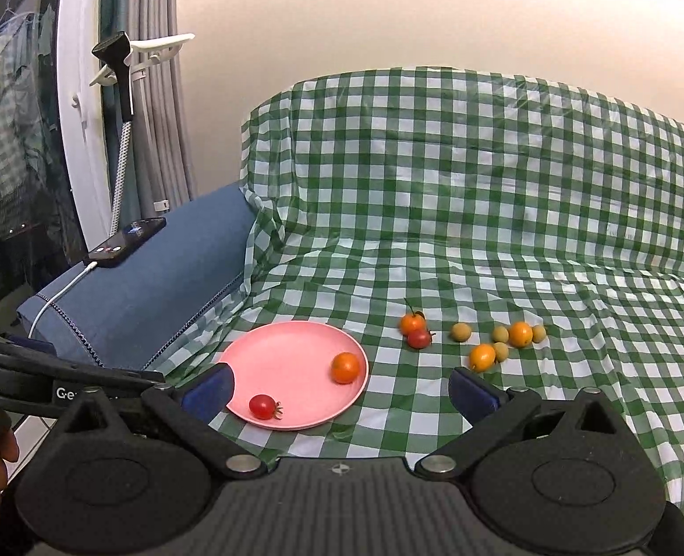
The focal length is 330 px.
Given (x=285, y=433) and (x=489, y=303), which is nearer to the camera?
(x=285, y=433)

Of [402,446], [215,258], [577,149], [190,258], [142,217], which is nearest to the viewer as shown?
[402,446]

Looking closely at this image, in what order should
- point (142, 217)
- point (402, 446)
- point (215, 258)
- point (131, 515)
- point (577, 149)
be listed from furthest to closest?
1. point (142, 217)
2. point (577, 149)
3. point (215, 258)
4. point (402, 446)
5. point (131, 515)

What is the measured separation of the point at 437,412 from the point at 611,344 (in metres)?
0.344

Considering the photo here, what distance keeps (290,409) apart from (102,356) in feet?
0.785

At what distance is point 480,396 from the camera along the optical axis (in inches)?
3.86

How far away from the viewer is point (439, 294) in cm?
57.8

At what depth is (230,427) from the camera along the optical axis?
33.8 centimetres

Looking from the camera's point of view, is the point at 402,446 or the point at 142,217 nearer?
the point at 402,446

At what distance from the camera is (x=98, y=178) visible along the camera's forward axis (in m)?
0.888

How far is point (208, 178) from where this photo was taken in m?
1.105

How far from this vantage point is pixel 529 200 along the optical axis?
0.658m

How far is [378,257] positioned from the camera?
70.2cm

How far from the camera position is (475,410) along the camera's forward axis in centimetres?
10.2

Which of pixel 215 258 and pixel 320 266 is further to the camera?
pixel 320 266

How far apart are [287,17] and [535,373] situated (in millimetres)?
1096

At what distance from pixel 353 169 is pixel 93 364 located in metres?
0.641

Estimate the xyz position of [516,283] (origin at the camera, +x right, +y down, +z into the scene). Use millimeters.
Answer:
(346, 9, 594)

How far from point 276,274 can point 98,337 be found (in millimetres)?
394

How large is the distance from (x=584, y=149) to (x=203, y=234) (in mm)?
842

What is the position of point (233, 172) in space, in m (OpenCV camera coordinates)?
(-0.377, -0.371, 1.075)

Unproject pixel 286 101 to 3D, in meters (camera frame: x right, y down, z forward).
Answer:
(-0.139, -0.441, 0.735)

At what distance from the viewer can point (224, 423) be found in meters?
0.342
